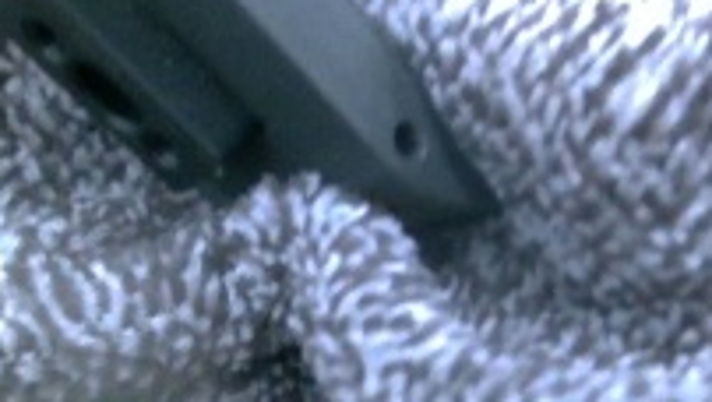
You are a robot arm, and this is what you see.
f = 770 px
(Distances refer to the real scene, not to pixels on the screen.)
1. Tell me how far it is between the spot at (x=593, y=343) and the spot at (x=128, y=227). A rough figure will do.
Roughly 4 cm
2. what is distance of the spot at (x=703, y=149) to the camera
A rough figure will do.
Roughly 5 cm
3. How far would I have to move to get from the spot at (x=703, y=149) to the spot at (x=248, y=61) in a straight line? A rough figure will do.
Roughly 3 cm
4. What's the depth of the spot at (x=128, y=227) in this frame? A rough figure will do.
Roughly 6 cm
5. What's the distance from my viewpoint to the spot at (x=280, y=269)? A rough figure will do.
Roughly 6 cm
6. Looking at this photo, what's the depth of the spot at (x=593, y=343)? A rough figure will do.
Roughly 5 cm
